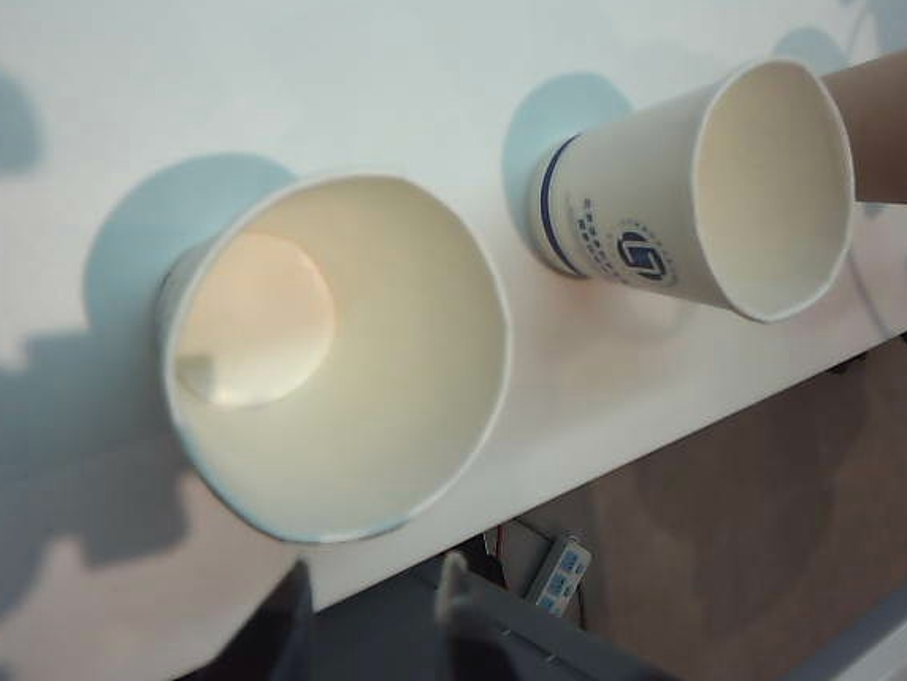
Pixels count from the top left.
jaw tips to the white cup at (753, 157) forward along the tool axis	7 inches
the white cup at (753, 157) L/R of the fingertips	right
